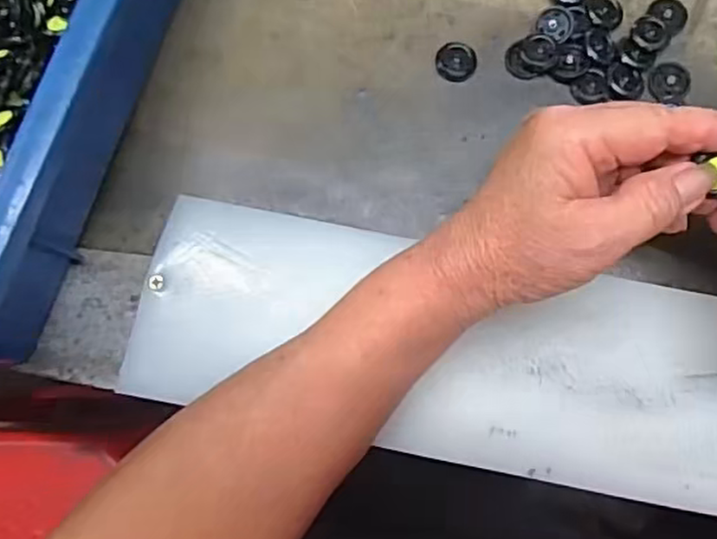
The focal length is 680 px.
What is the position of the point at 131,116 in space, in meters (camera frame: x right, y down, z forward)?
(-0.109, -0.074, 0.339)

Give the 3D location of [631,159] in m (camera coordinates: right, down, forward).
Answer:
(0.097, -0.039, 0.231)

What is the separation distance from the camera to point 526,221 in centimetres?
23.2

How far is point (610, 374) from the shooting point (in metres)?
0.296

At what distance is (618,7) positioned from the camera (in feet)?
1.086

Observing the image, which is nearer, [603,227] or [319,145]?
[603,227]

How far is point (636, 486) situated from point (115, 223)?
26.6 centimetres

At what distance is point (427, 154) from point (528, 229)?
0.361 feet

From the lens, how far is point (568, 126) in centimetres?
22.6

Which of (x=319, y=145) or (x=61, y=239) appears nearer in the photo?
(x=61, y=239)

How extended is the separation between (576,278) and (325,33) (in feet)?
0.633

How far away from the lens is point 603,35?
1.070ft

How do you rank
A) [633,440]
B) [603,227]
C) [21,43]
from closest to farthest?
1. [603,227]
2. [633,440]
3. [21,43]

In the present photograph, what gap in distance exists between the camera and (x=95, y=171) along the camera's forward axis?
1.042 feet

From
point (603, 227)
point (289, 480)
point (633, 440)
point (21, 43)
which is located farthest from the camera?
point (21, 43)

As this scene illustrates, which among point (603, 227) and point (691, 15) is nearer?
point (603, 227)

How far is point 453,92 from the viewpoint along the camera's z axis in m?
0.335

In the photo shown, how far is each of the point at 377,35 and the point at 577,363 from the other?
0.191 m

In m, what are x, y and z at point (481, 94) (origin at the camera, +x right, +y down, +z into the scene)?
(0.062, -0.087, 0.333)

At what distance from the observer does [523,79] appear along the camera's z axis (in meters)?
0.331

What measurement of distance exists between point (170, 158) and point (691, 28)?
269 millimetres

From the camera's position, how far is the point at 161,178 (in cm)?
33.8

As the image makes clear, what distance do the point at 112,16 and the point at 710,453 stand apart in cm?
30.7
